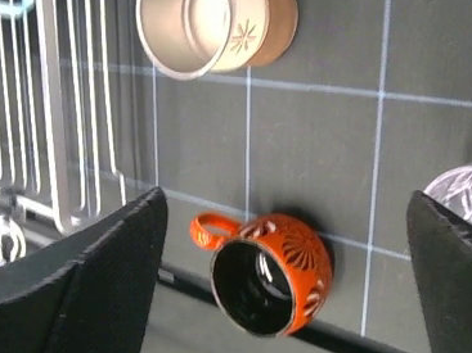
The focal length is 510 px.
How far off are the gripper fingertips from the mug @ (263, 302), in centimeters?
around 24.9 centimeters

how much left or right till im lined up with the cup @ (214, 13)
Report lengths in centimeters.
left: 5.7 centimeters

Still short of the cup @ (214, 13) after the jaws advance 42 centimeters straight ahead? (Y/N)
N

